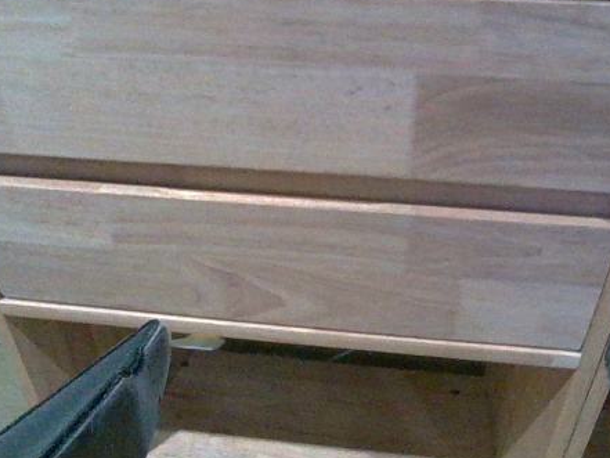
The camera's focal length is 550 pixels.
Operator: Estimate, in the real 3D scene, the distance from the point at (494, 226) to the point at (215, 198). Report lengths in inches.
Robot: 8.7 inches
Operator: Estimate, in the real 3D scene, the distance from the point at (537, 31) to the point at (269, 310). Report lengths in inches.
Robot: 12.3 inches
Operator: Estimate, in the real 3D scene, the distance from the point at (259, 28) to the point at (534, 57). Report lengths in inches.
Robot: 7.1 inches
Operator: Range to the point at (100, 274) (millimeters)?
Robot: 513 millimeters
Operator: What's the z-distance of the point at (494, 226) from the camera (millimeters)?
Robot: 417 millimeters
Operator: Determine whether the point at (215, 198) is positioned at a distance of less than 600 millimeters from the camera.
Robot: yes
